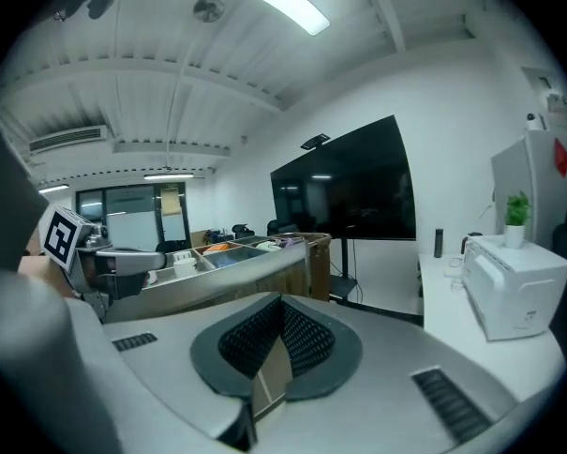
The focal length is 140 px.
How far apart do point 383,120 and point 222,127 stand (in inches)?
97.61

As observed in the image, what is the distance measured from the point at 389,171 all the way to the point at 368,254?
89.6 centimetres

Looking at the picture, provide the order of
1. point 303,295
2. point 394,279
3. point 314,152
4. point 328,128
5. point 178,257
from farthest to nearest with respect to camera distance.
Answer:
point 328,128 > point 394,279 > point 314,152 > point 303,295 > point 178,257

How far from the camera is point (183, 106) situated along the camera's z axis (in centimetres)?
131.6

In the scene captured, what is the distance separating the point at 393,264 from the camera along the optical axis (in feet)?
3.62

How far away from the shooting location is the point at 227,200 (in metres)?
3.28

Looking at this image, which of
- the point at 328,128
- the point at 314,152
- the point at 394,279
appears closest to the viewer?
the point at 314,152

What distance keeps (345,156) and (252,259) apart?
2.730ft

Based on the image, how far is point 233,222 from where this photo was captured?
3176 millimetres

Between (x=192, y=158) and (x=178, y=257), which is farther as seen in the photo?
(x=192, y=158)

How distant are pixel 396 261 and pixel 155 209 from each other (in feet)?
16.89

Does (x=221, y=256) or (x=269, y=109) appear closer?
(x=221, y=256)

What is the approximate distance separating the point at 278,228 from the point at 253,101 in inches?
63.73

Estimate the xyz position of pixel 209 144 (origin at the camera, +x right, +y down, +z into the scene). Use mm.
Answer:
(-1556, -1723, 2523)

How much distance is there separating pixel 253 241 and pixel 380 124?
41.66 inches

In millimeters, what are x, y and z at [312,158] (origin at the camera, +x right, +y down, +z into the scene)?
(224, -529, 1011)

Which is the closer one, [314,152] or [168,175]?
[314,152]

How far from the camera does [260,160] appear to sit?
220.9 cm

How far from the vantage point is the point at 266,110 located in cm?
180.7

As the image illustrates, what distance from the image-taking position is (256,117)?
77.30 inches

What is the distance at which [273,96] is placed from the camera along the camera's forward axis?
59.94 inches

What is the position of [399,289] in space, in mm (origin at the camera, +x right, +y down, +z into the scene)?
(1099, 595, 1065)

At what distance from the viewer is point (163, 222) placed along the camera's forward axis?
10.905ft
